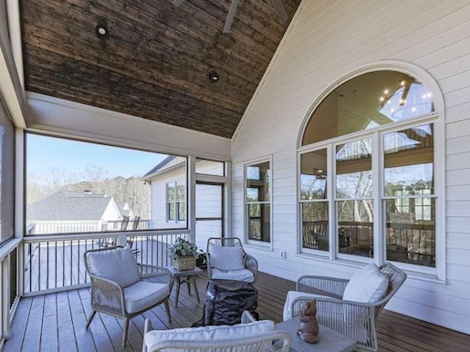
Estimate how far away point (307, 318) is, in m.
1.788
